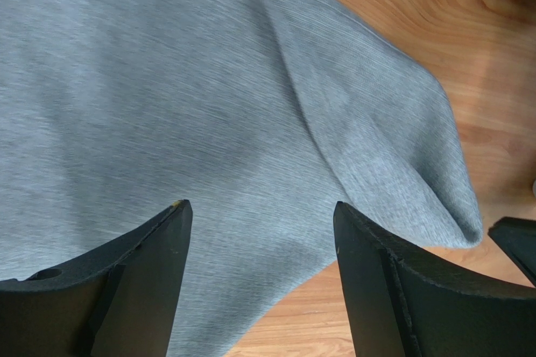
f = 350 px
Question: Is the cloth at (128, 90) within 0.05 m of the gripper's line of approach? Answer yes or no.
Answer: no

Question: Give the along-axis distance from the fingertip plane to the cloth at (128, 90). I need it in m. Just the number.
Answer: 0.058

